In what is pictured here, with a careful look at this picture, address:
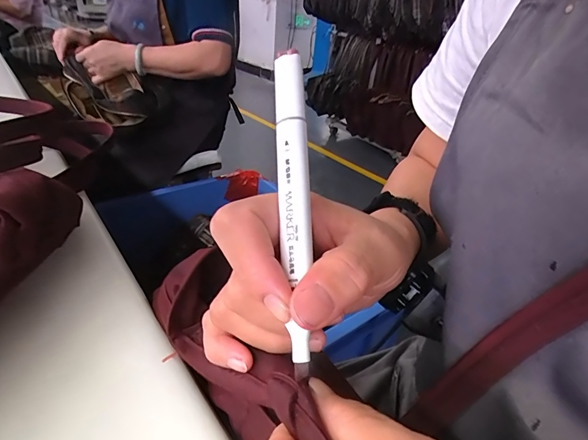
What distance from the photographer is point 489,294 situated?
6.59 inches

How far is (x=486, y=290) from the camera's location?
0.552 ft

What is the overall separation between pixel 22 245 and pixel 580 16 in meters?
0.28

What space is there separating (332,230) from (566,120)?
9.8cm

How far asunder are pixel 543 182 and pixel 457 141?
7.6cm

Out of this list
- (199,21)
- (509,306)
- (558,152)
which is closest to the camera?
(558,152)

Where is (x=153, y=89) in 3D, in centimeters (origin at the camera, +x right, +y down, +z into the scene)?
(-35.1, -32.5, 95.0)

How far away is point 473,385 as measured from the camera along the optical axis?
181 mm

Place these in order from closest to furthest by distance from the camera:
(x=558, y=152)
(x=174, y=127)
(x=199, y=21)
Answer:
(x=558, y=152) → (x=199, y=21) → (x=174, y=127)

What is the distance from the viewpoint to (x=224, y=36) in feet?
2.92

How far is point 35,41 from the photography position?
7.085 feet

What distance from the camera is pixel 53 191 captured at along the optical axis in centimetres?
25.8

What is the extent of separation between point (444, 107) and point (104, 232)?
276 mm

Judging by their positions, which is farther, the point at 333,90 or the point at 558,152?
the point at 333,90

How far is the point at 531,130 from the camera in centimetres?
15.2

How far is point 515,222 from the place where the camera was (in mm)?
151

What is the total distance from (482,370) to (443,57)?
218 mm

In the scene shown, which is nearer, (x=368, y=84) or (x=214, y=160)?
(x=214, y=160)

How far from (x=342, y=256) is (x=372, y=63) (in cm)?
224.6

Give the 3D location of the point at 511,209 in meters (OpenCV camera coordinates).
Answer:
(0.087, -0.004, 0.154)

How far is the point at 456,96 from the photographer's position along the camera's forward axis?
27.0 cm

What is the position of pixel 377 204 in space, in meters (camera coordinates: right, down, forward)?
(0.056, -0.011, 0.258)

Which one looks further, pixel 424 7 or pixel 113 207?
pixel 424 7
